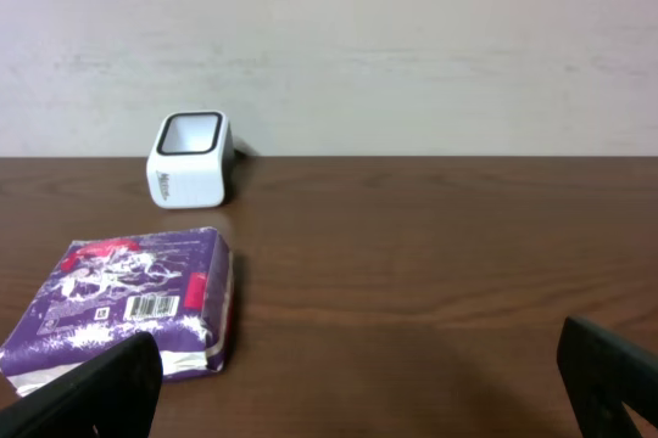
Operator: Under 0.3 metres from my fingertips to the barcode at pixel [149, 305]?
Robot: Yes
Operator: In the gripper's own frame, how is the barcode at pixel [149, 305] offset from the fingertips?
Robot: Left: 0.132 metres, down: 0.088 metres, forward: 0.137 metres
